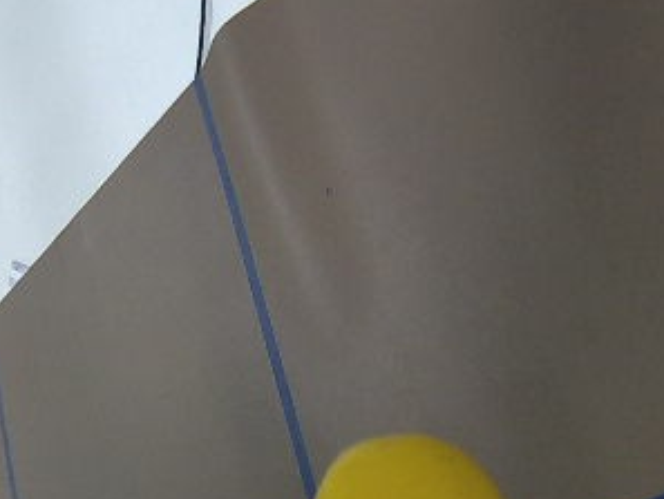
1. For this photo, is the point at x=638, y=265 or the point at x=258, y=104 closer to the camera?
The point at x=638, y=265
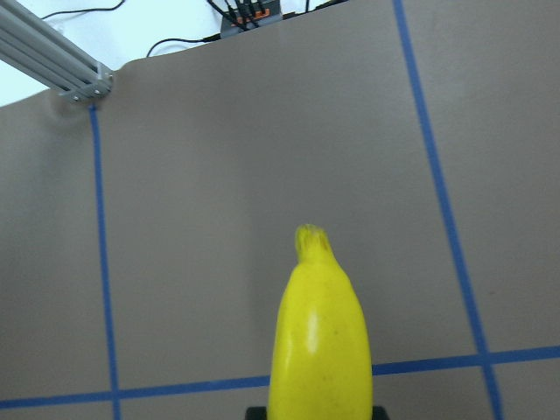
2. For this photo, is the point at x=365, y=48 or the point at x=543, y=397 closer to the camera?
The point at x=543, y=397
